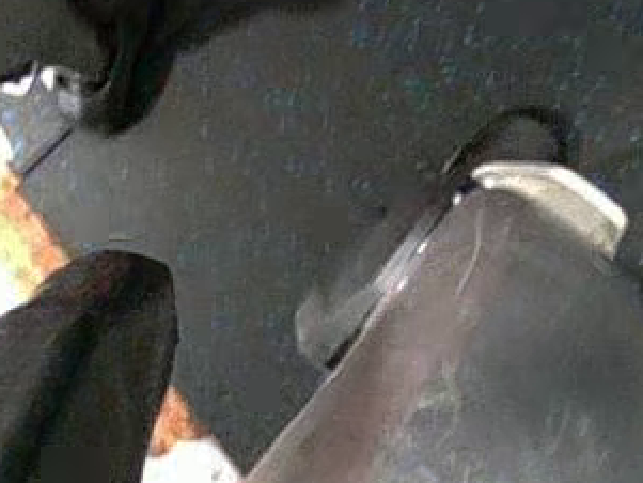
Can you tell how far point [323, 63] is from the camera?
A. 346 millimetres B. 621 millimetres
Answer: B. 621 millimetres
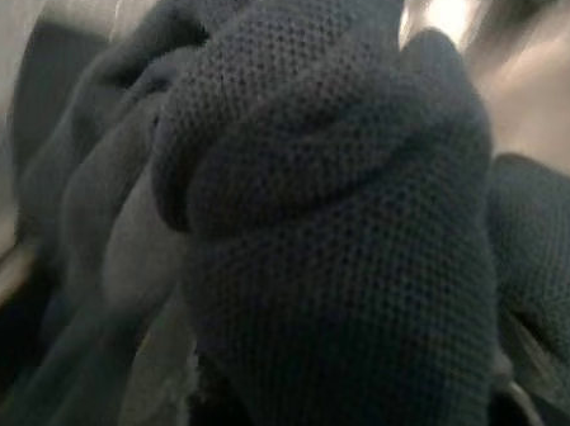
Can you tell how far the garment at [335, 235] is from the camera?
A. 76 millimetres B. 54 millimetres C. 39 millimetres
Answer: B. 54 millimetres
